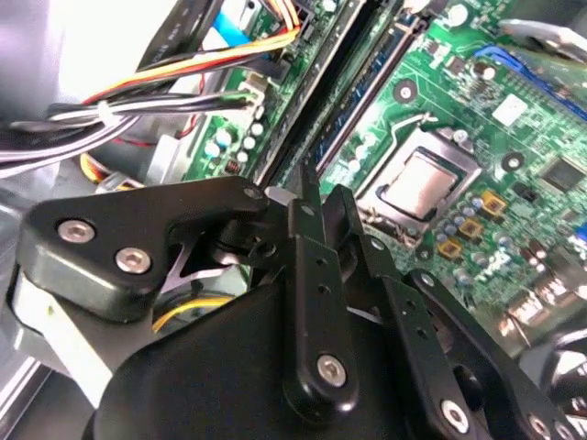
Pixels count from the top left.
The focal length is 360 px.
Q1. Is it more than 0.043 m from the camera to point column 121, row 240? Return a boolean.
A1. true

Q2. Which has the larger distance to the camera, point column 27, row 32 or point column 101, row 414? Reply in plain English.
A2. Probably point column 27, row 32.

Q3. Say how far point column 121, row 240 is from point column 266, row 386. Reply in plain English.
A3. The distance is about 0.041 m.

